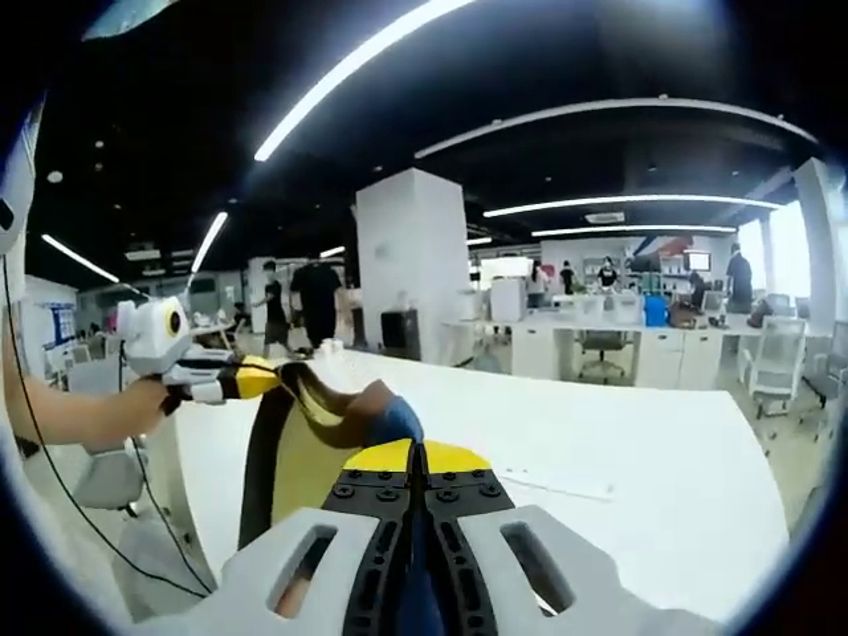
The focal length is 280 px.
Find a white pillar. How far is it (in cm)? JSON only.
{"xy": [411, 215], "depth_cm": 303.6}
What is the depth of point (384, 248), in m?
3.33
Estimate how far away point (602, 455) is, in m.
0.50
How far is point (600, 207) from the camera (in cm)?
465.2
